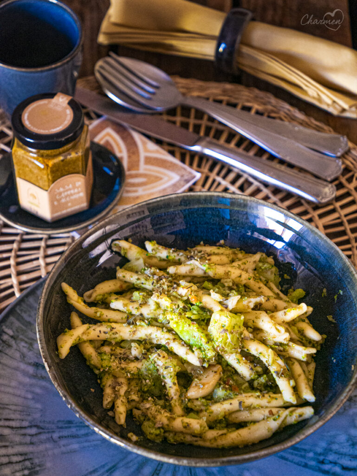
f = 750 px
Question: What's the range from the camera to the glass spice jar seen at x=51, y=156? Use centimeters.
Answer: About 46.8 centimeters.

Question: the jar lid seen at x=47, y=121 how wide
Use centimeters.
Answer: 4.5 centimeters, roughly.

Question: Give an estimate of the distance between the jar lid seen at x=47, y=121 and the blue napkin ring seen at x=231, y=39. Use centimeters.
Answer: About 19.6 centimeters, straight-line.

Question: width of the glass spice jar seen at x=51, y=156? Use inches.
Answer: It's about 2.0 inches across.

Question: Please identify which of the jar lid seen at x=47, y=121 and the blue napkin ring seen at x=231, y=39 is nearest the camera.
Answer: The jar lid, I think.

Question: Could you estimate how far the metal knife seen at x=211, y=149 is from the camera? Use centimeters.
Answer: 53.8 centimeters, roughly.

